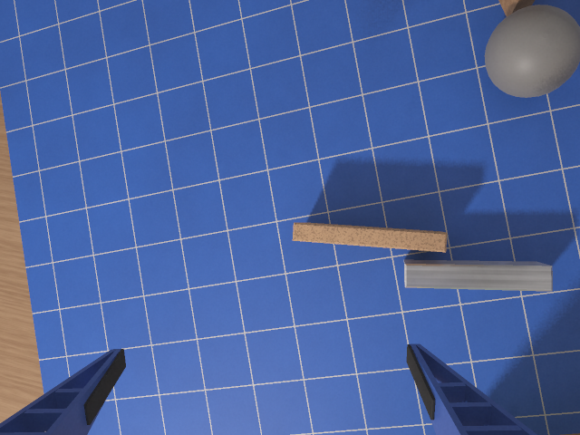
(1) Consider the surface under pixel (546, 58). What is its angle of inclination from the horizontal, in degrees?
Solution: 26°.
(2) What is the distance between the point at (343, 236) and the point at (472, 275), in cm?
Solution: 6.1 cm.
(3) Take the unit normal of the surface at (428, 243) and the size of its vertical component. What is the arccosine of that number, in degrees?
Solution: 0°.
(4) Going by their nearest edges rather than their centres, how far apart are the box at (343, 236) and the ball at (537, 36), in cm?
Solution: 7.1 cm.
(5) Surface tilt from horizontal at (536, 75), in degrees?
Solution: 49°.
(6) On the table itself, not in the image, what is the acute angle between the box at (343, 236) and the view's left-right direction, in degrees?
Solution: 4°.
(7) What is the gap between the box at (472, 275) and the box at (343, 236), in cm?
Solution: 0.6 cm.
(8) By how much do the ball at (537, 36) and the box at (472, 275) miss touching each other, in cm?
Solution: 7.7 cm.
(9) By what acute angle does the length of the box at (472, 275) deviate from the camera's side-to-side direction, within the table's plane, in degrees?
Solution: 0°.
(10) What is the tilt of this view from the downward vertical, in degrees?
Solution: 13°.
